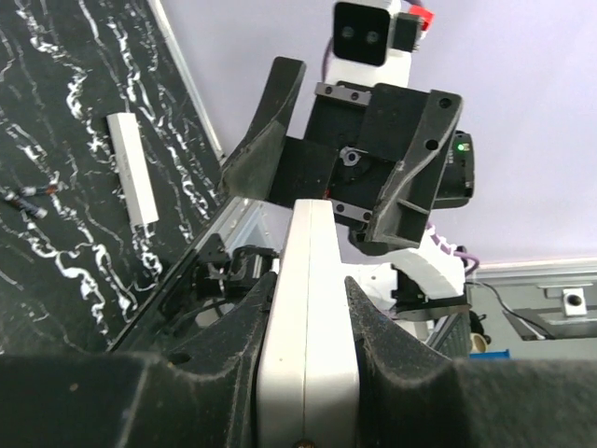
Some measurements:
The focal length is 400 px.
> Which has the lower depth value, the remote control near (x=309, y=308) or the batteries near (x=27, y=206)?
Of the batteries near (x=27, y=206) and the remote control near (x=309, y=308), the one nearer the lens is the remote control.
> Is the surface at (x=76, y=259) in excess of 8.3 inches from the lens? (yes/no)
Yes.
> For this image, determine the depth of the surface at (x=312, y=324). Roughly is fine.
From the viewpoint of this photo, the surface at (x=312, y=324) is 3 inches away.
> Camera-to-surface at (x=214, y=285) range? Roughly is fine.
Seen from the camera, the surface at (x=214, y=285) lies at a depth of 26 inches.
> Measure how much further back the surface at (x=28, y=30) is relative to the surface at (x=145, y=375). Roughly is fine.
Taking the surface at (x=145, y=375) as the reference, the surface at (x=28, y=30) is farther away by 17 inches.
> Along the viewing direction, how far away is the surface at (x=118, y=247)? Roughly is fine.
The camera is separated from the surface at (x=118, y=247) by 21 inches.
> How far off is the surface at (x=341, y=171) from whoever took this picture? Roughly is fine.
Along the camera's viewing axis, the surface at (x=341, y=171) is 11 inches out.
